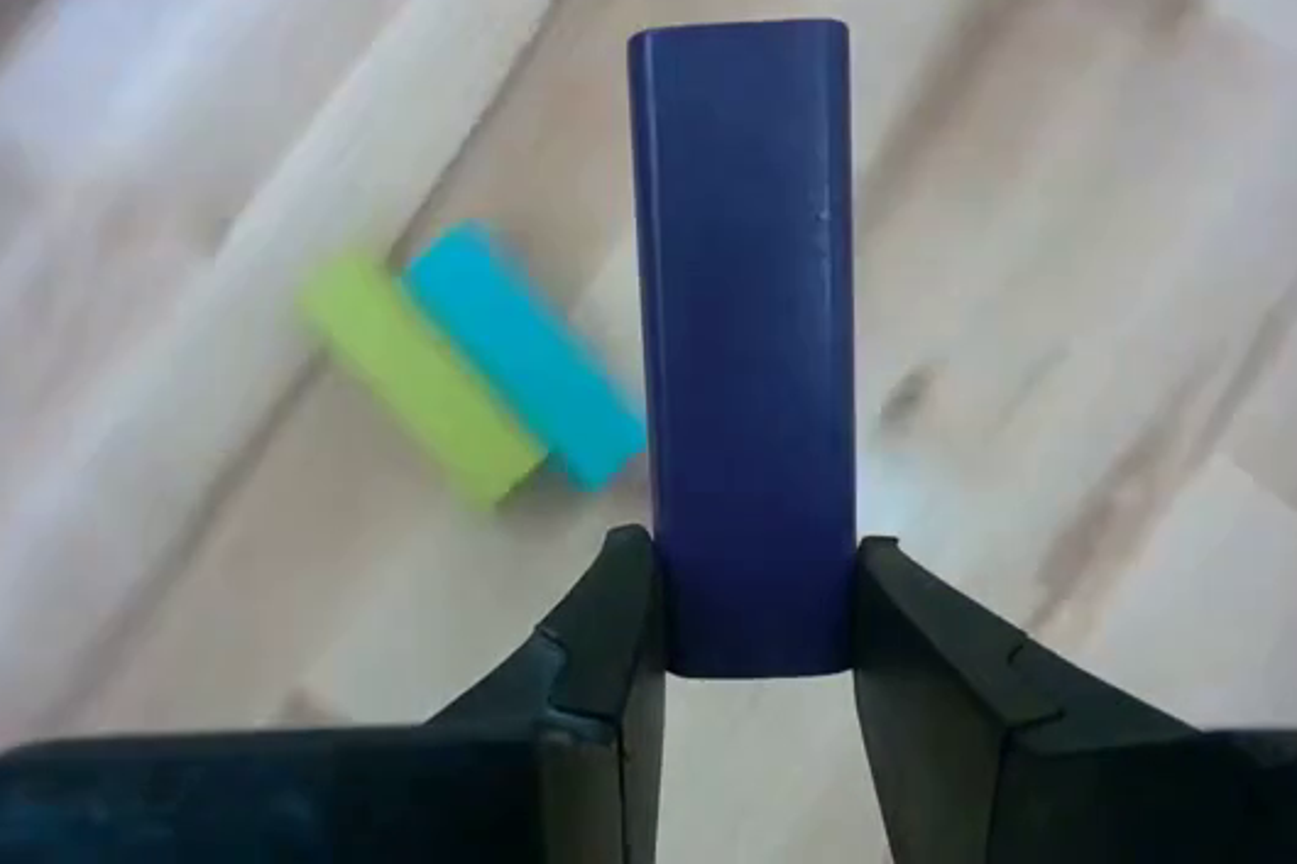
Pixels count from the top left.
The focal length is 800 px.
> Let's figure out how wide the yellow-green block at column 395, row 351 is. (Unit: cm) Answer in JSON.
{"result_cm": 2.2}
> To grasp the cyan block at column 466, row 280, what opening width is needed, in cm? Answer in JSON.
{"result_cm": 2.4}
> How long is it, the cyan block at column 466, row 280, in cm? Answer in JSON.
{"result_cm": 7.5}
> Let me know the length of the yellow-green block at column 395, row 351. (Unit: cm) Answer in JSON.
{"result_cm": 7.4}
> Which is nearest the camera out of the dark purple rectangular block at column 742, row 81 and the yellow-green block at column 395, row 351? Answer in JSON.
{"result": "dark purple rectangular block"}
